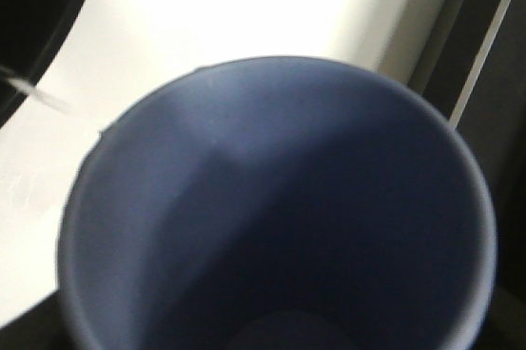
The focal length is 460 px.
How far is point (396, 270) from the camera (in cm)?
9.6
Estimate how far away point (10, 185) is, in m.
0.35
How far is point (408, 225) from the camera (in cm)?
10.3
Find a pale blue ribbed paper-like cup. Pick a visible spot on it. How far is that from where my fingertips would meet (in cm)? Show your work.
Where the fingertips would meet: at (286, 272), depth ~ 11.7 cm
Pale blue ribbed paper-like cup: at (278, 222), depth ~ 13.8 cm
Ahead = object depth - fingertip depth = 13.8 - 11.7 = 2.1 cm
Right of the fingertips ~ -0.2 cm
Down from the fingertips ~ -0.9 cm
Straight-line distance = sqrt(ahead**2 + right**2 + down**2) = sqrt(2.1**2 + (-0.2)**2 + (-0.9)**2) = 2.3 cm
